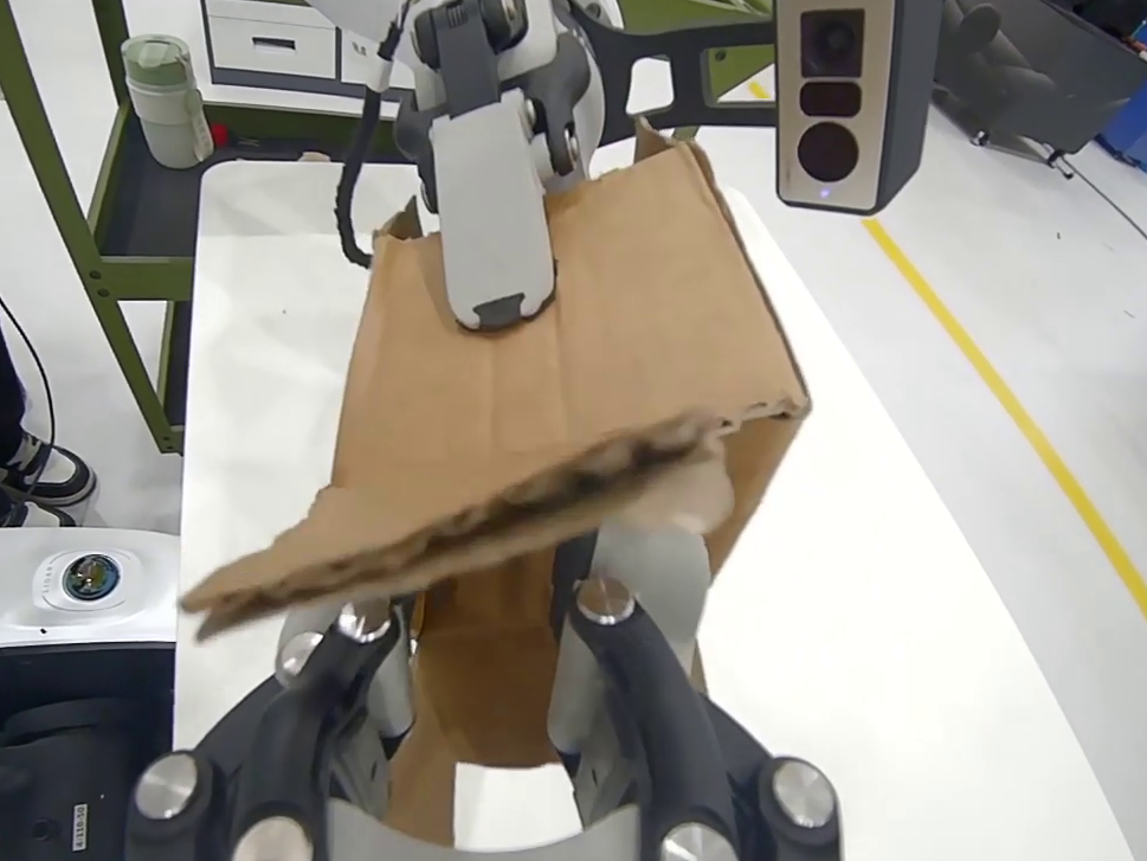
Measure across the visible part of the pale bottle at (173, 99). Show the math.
Physical size ≈ 8.0 cm
Endpoints: (135, 110), (199, 92)
Size in the image = sqrt((199 - 135)^2 + (110 - 92)^2) = 66 px
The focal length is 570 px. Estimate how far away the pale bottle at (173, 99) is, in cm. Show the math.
Distance = focal length * physical size / size in the image = 570 * 8.0 / 66 = 69.1 cm
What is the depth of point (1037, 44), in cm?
266.4
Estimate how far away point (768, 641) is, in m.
0.378
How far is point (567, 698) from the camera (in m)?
0.089
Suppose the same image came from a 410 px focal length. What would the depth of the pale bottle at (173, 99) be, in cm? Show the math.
Distance = focal length * physical size / size in the image = 410 * 8.0 / 66 = 49.7 cm
